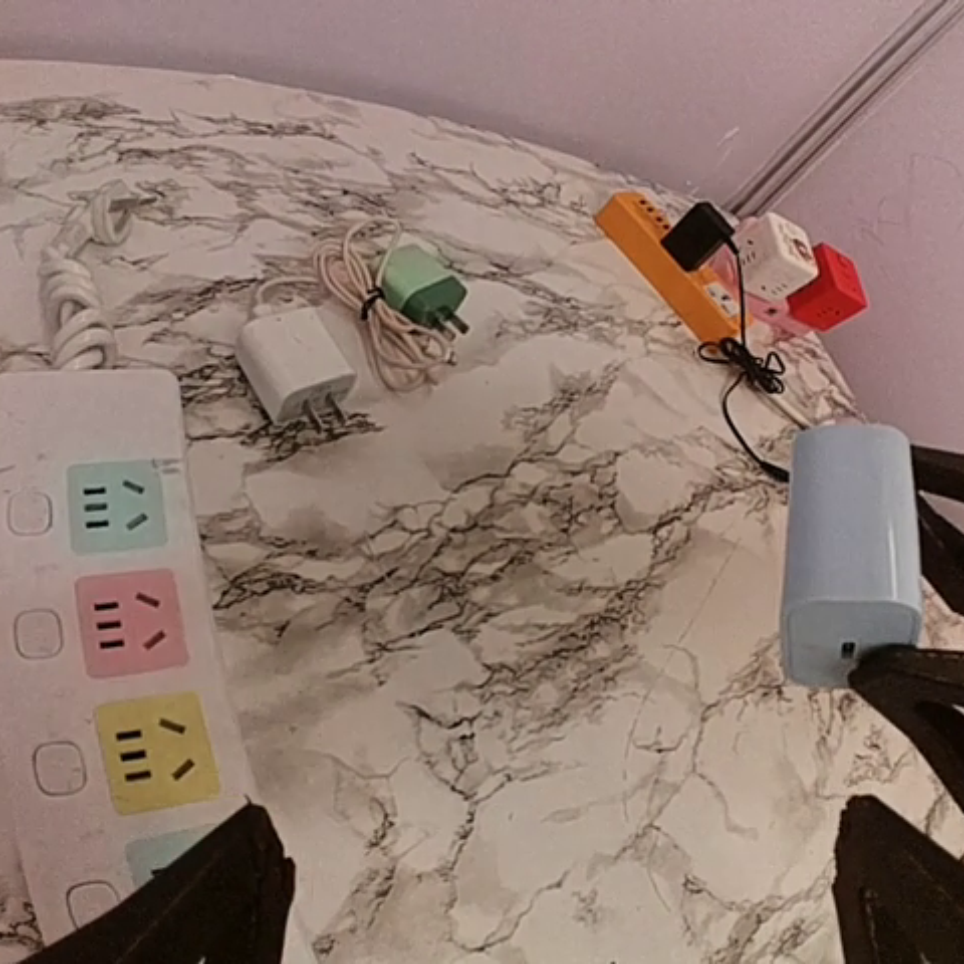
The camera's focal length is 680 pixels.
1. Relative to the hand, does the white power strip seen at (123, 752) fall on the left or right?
left
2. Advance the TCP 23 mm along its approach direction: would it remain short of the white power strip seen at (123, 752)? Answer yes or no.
yes
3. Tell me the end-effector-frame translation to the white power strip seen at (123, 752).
127 mm to the left / 49 mm down / 54 mm forward
